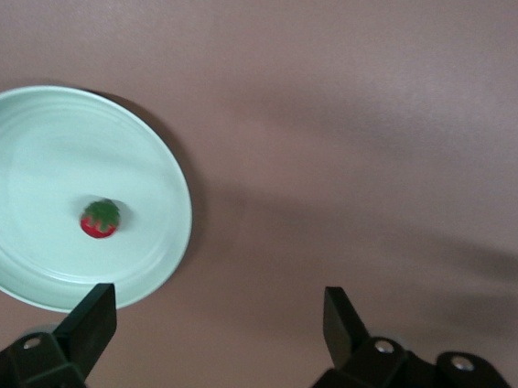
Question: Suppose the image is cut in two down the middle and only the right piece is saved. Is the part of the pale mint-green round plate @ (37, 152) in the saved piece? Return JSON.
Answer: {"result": "no"}

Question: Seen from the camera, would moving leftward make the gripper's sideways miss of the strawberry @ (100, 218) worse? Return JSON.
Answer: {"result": "no"}

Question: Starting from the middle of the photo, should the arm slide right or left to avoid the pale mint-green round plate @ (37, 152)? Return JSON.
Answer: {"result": "right"}

